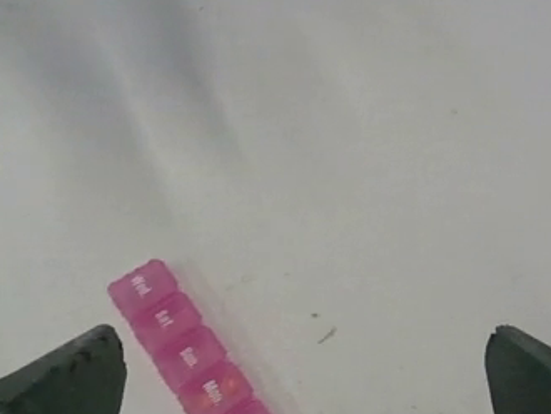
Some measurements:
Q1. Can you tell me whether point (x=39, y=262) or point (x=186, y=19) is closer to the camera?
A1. point (x=39, y=262)

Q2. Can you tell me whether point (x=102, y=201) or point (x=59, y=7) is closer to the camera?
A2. point (x=102, y=201)

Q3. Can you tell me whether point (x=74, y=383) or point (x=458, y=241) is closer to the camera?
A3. point (x=74, y=383)

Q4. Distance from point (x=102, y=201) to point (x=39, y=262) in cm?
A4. 6.2

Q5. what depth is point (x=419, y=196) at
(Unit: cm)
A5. 47.3

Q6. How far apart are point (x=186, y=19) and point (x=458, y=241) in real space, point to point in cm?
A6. 30.2

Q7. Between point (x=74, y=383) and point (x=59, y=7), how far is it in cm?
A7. 53.1

